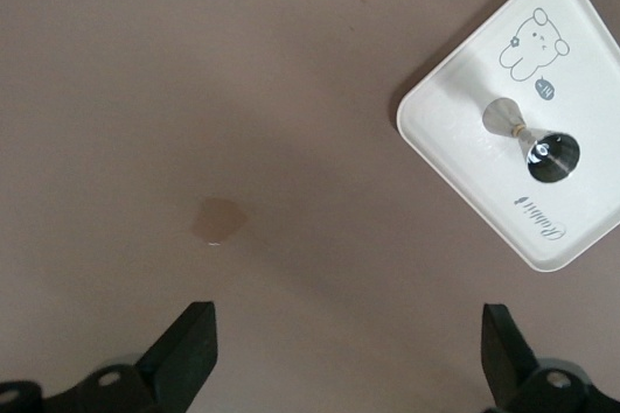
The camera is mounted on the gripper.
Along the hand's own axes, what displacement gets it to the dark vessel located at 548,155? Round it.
Right: 15 cm, up: 5 cm, forward: 22 cm.
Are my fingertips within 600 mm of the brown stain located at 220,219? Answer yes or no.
Yes.
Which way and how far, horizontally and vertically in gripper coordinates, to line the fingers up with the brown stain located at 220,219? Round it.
Left: 16 cm, down: 3 cm.
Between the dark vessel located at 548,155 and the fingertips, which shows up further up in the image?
The dark vessel located at 548,155.
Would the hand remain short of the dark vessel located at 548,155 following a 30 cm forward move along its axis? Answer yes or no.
No.
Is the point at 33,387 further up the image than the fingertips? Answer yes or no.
No.
